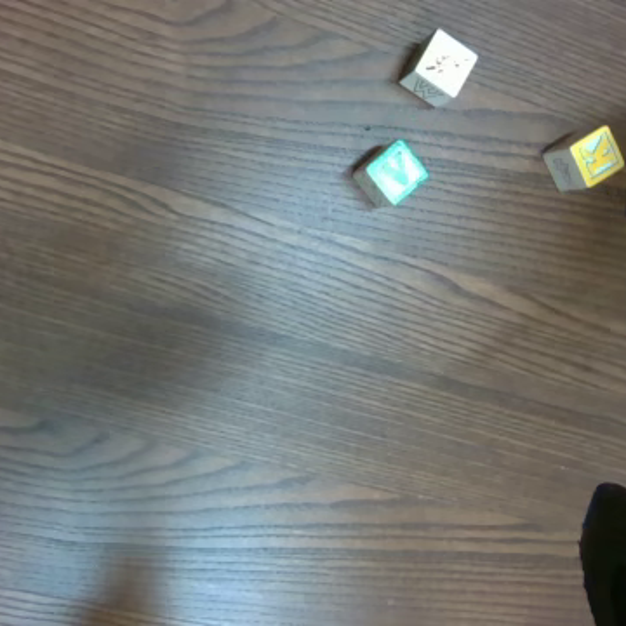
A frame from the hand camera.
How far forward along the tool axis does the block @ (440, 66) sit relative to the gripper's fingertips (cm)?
Around 29.7 cm forward.
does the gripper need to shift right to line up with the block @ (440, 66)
Yep.
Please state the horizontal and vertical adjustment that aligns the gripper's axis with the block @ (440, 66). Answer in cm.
You'd move 9.7 cm right and 5.7 cm up.
